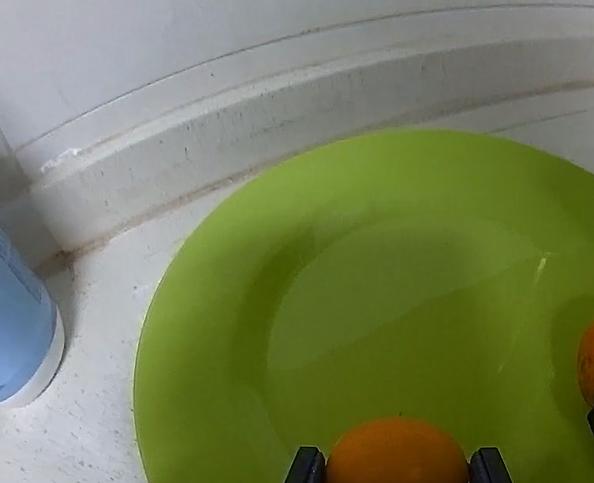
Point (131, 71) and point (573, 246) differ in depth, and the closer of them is point (573, 246).
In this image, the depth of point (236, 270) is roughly 7 inches.
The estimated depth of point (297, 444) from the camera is 5 inches.
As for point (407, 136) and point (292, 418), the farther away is point (407, 136).
